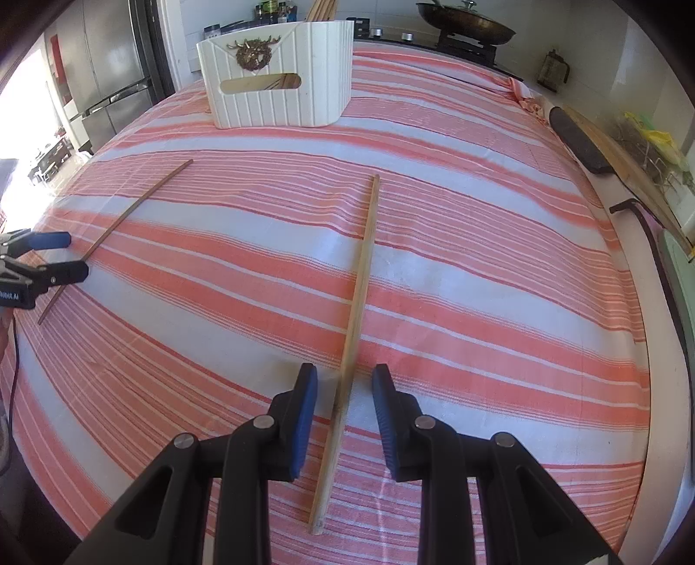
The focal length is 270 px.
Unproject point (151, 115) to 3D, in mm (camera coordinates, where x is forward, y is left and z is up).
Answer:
(330, 384, 371)

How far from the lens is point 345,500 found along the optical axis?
9.5cm

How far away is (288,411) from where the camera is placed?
0.271ft

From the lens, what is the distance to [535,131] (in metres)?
0.30

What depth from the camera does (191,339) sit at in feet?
0.42

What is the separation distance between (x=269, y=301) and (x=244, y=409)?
59mm

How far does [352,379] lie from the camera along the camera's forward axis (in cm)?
12.3

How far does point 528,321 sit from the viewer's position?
0.454 ft

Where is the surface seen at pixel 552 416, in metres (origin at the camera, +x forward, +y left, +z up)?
(0.110, -0.123, -0.068)

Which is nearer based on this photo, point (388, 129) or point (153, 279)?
point (153, 279)

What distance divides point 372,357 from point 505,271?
0.360ft

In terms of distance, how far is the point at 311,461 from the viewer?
10.4 centimetres

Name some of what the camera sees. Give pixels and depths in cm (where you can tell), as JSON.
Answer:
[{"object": "white holder", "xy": [278, 73]}, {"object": "pan", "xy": [464, 24]}, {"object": "paler chopstick", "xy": [360, 304], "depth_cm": 14.3}, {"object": "striped cloth", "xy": [478, 304], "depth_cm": 14.4}]

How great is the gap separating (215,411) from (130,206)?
0.22 meters

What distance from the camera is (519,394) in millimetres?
118

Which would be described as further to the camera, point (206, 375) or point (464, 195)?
point (464, 195)

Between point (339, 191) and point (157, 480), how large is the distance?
197mm
